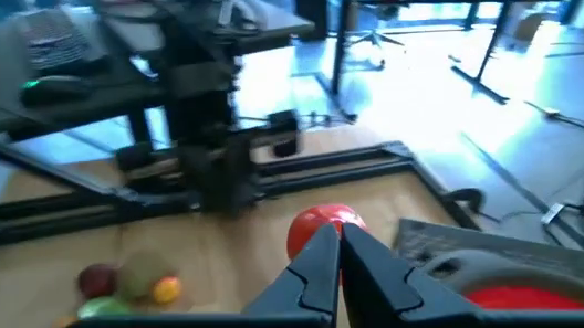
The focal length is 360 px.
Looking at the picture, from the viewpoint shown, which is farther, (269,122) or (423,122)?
(423,122)

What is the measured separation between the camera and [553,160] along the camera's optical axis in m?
2.172

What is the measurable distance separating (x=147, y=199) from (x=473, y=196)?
21.76 inches

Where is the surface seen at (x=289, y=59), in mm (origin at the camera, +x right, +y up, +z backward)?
(-20, 979, -3377)

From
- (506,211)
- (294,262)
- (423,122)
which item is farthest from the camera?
(423,122)

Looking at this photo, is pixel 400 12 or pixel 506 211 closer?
pixel 506 211

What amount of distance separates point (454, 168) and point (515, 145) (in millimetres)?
592

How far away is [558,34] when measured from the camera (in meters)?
4.295

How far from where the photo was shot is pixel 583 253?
1.223 feet

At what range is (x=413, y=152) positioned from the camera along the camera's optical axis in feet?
2.371

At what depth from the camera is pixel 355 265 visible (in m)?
0.080

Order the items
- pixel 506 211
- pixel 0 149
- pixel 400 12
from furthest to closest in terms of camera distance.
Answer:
1. pixel 400 12
2. pixel 506 211
3. pixel 0 149

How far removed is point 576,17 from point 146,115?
552.4 centimetres

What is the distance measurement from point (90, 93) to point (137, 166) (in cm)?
51.1

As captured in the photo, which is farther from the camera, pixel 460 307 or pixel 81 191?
pixel 81 191

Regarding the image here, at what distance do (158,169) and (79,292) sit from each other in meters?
0.216

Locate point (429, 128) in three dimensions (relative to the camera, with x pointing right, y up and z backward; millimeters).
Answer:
(954, 244, -2437)

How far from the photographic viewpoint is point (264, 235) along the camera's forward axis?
1.853 ft

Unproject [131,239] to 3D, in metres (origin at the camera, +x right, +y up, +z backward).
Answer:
(-0.244, -0.115, -0.552)

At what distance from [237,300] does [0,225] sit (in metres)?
0.374

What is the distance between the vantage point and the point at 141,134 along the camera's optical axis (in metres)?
0.858

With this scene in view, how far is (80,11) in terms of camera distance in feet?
3.443

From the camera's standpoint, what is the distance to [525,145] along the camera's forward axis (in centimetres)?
230.3
